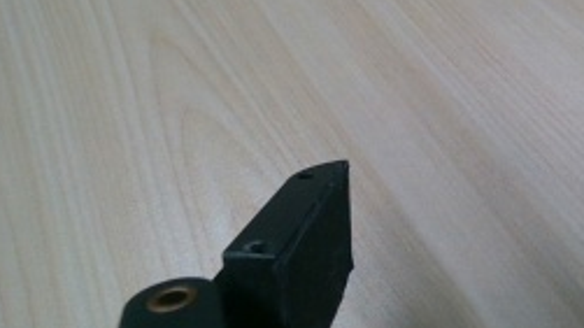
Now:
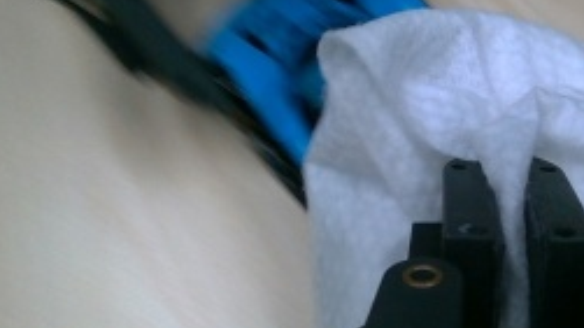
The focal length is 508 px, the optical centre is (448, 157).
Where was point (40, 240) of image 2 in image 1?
[108, 60]
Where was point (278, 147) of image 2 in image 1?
moved
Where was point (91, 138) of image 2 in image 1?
out of view
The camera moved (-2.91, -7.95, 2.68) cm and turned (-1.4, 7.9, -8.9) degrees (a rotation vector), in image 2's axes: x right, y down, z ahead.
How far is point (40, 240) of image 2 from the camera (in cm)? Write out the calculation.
Match in image 1: (108, 60)
Lens distortion: small
Corrected for the turn = (108, 60) rotated by (1.4, -7.9, 8.9) degrees = (16, -28)
Disparity in y = -28 − 240 = -268 px
Pixels from centre = -28 − 157 = -185 px
Depth = (focal length × move down − pixels from centre × move ahead) ÷ disparity = (508 × (-7.95) − (-185) × 2.68) ÷ (-268) = (-4038.6 − (-495.8)) ÷ (-268) = -3542.8 ÷ (-268) = 13.2 cm
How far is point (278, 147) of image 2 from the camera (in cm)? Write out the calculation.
Match in image 1: it moved, so can't triangulate
Depth ≈ 13.7 cm
